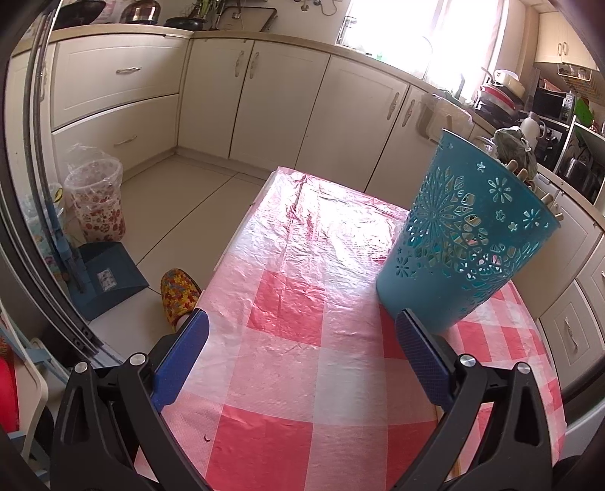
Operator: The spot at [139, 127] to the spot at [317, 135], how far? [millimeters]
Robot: 885 mm
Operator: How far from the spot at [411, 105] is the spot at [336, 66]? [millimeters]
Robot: 380 mm
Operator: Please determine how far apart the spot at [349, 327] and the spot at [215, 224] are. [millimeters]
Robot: 825 mm
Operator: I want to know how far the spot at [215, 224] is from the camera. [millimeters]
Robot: 893 mm
